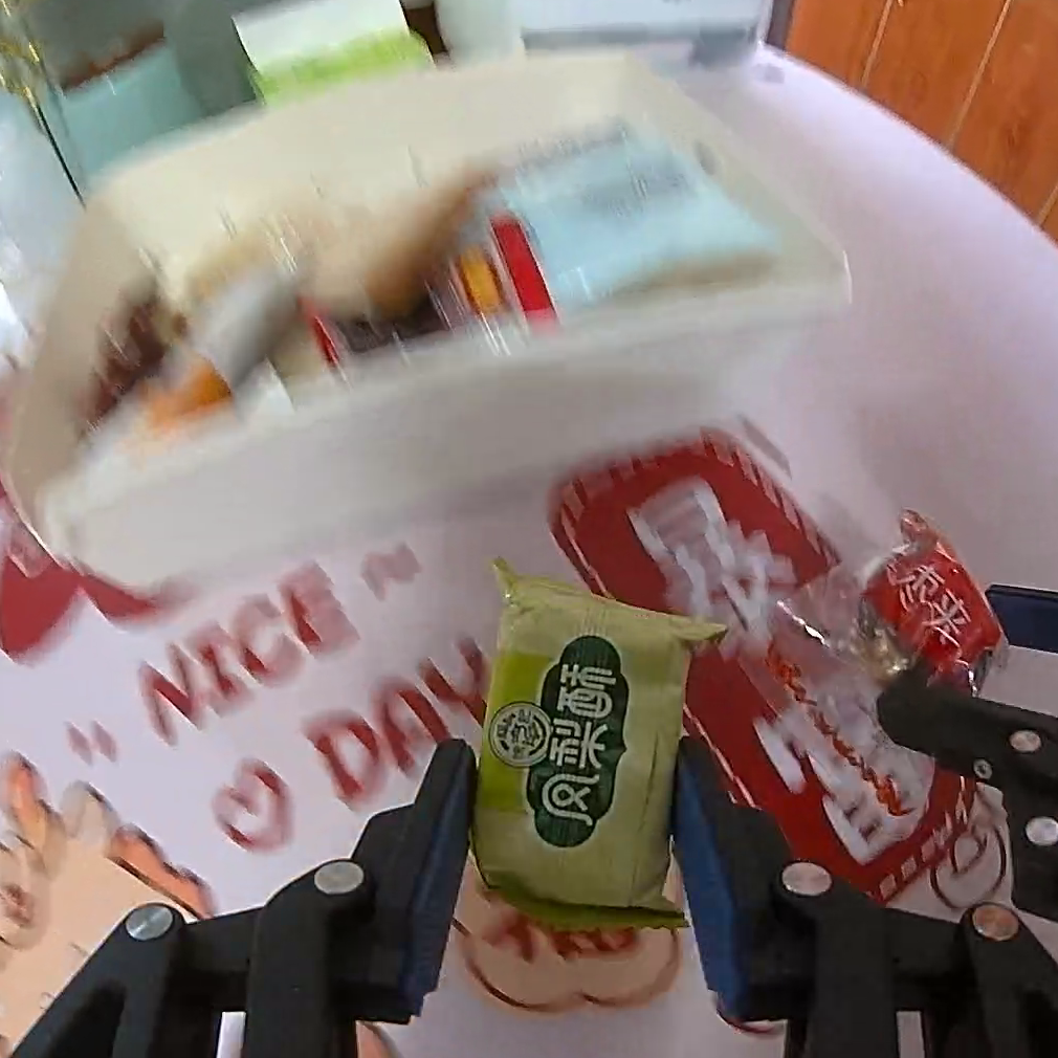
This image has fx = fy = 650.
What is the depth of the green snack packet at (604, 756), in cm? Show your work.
Physical span ≈ 3.2 cm
Edge pixels: (481, 739), (676, 766)
Apparent span = √((676 - 481)² + (766 - 739)²) = 197 px
Depth = focal length · physical span / apparent span = 650 · 3.2 / 197 = 10.6 cm
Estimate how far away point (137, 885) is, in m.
0.18
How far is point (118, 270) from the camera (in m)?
0.25
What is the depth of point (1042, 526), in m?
0.25
